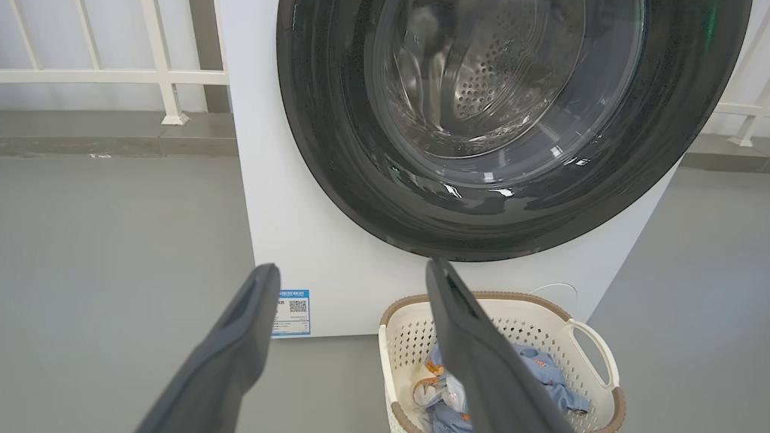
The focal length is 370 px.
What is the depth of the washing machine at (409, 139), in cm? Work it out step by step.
True span ≈ 51.4 cm
Endpoints: (237, 139), (692, 139)
Apparent span = 692 - 237 = 455 px
Depth = focal length × true span / apparent span = 370 × 51.4 / 455 = 41.8 cm
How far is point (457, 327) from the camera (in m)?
0.084
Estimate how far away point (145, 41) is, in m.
1.078
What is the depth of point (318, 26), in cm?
33.7
